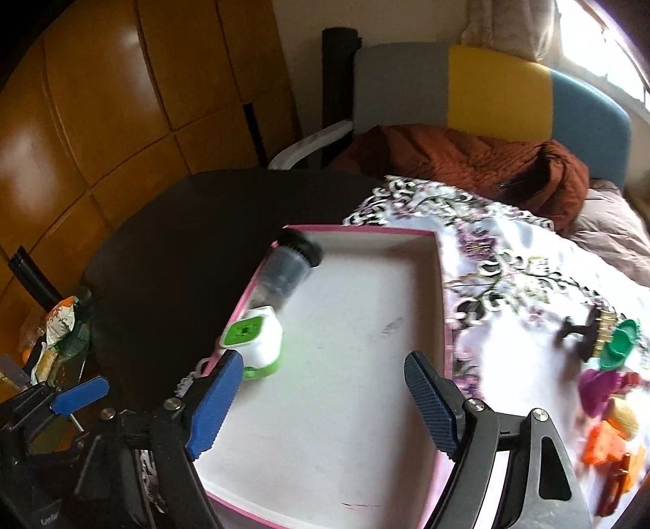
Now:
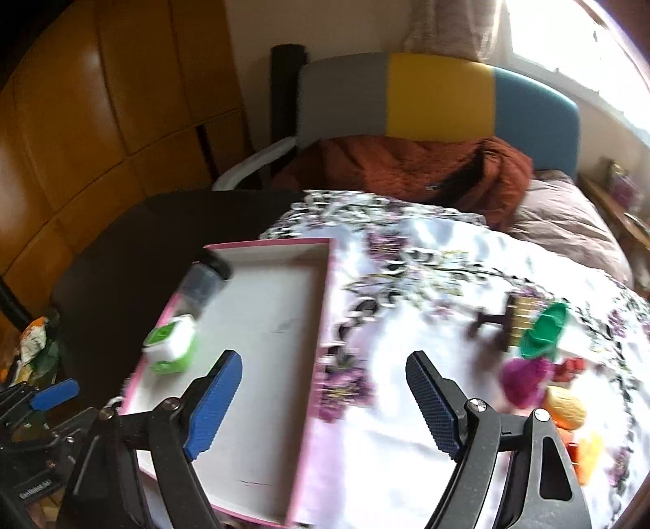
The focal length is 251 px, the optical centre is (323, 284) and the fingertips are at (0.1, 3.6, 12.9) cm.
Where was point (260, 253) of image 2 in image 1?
[354, 240]
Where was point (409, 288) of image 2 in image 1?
[507, 291]
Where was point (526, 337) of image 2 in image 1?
[606, 349]
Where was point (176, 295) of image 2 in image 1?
[253, 282]
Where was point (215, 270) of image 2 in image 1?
[303, 255]
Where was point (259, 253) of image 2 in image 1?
[352, 240]
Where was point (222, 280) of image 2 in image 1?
[309, 268]
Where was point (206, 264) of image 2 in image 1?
[291, 247]
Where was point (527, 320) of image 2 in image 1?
[608, 333]
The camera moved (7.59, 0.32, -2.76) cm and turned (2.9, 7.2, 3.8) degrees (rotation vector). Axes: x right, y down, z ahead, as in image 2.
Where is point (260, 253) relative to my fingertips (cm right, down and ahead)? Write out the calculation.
In image 1: (354, 240)
Lens distortion: small
With the camera's turn undone = (354, 240) rotated by (-2.9, -7.2, -3.8) degrees = (320, 252)
Disparity in x = 320 - 260 = 60 px
Pixels from centre = 320 - 323 = -3 px
Depth = (focal length * move right - pixels from centre * move ahead) / disparity = (251 * 7.59 - (-3) * (-2.76)) / 60 = (1905.09 - 8.28) / 60 = 1896.81 / 60 = 31.6 cm
Right of the camera: about -8.2 cm
Down from the camera: about -4.1 cm
From the fingertips = (right, down, depth) - fingertips = (-8.2, -4.1, 31.6) - (0.1, 3.6, 12.9) = (-8.3, -7.7, 18.7) cm
Between the fingers? no
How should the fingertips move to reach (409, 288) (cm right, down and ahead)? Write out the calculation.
In image 1: (507, 291)
Lens distortion: too large to triangulate
Estimated depth: about 27.3 cm
Right of the camera: about 9.8 cm
Down from the camera: about 0.4 cm
From the fingertips = (right, down, depth) - fingertips = (9.8, 0.4, 27.3) - (0.1, 3.6, 12.9) = (9.7, -3.2, 14.4) cm
Between the fingers? no
